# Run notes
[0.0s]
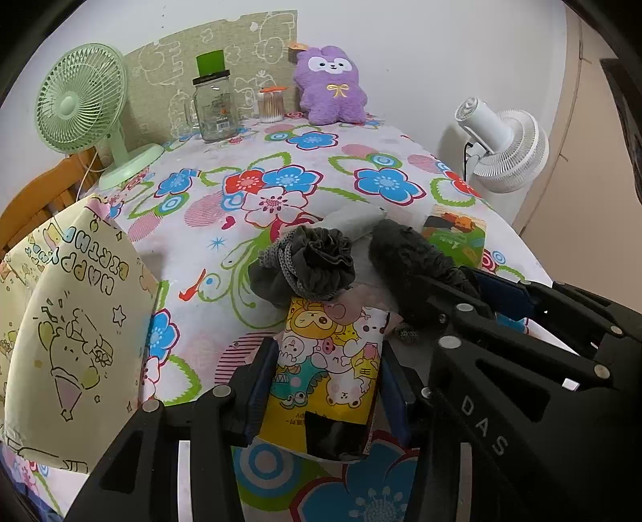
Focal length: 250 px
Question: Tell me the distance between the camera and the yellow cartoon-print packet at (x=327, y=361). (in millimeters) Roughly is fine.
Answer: About 103 millimetres.

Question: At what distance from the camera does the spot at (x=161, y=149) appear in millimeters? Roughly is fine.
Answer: About 396 millimetres.

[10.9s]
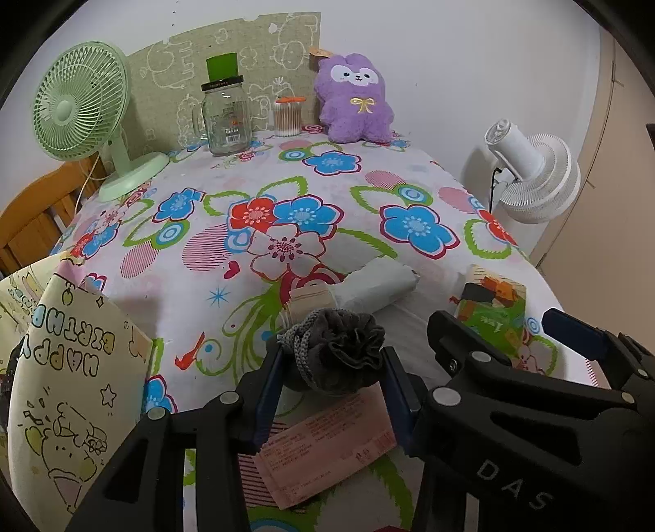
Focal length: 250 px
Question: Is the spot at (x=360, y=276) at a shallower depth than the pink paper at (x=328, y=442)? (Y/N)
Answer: N.

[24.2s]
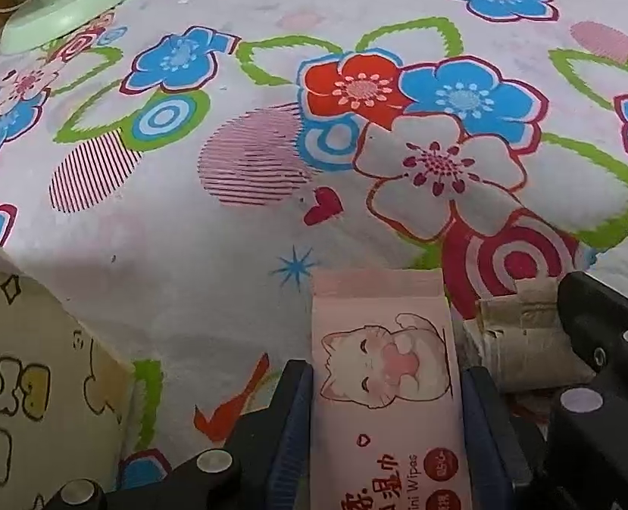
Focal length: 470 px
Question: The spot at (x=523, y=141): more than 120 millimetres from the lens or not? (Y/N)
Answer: Y.

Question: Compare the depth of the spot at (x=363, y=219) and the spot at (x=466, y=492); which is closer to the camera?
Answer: The spot at (x=466, y=492).

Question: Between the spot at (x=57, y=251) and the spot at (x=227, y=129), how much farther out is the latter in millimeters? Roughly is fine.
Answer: About 29 millimetres.

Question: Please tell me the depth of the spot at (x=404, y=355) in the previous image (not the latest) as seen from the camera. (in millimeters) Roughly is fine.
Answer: About 152 millimetres.

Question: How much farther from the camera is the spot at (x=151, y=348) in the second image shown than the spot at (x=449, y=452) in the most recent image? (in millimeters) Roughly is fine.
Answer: 41 millimetres.

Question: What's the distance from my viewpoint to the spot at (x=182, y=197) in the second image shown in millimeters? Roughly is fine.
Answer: About 280 millimetres.

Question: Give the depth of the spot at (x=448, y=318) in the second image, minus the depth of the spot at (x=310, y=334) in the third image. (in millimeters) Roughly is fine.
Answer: -39 millimetres.

